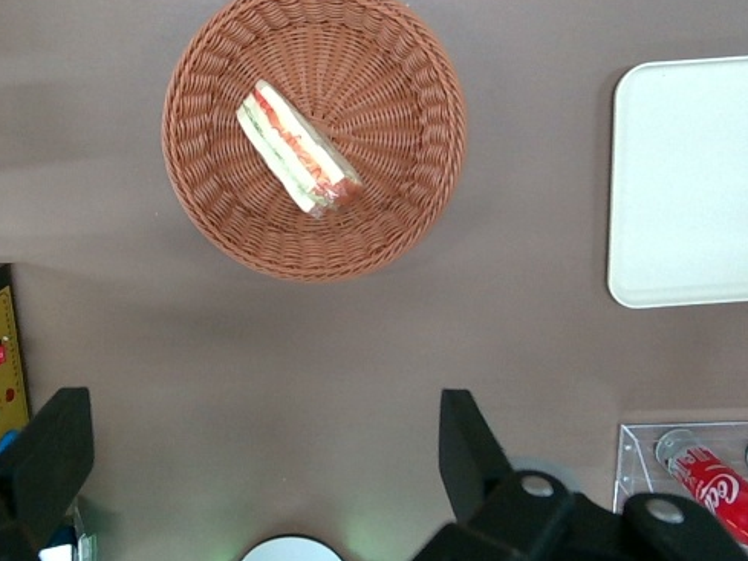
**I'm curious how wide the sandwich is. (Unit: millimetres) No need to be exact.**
56mm

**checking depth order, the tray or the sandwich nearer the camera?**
the sandwich

